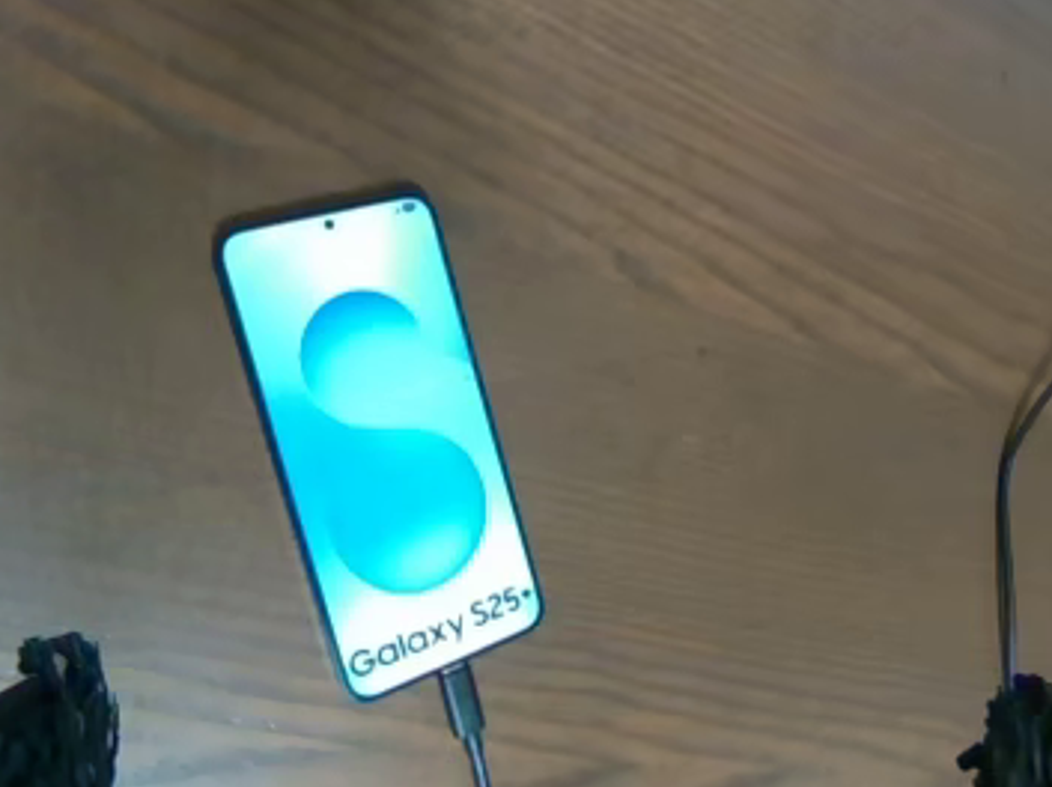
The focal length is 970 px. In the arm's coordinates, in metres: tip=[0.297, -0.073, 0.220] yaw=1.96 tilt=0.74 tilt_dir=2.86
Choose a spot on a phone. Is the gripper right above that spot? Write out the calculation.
Phone: at (332, 263)
Going straight down, the gripper lands at: (172, 567)
Error right in the picture ≈ 0.043 m
Error up in the picture ≈ 0.096 m
Picture right, in the arm's axes = (cos(yaw), sin(yaw)) = (cos(1.96), sin(1.96)) = (-0.379, 0.925)
Picture up, in the arm's axes = (-sin(yaw), cos(yaw)) = (-0.925, -0.379)
Move = error right · picture right + error up · picture up = 0.043 · (-0.379, 0.925) + 0.096 · (-0.925, -0.379) = (-0.105, 0.003) m
New position = tip + move = (0.297, -0.073) + (-0.105, 0.003) = (0.192, -0.070) m
Distance to move = √((-0.105)² + 0.003²) = 0.105 m
Lined up (within 0.02 m)? 0.105 ≥ 0.02, so no
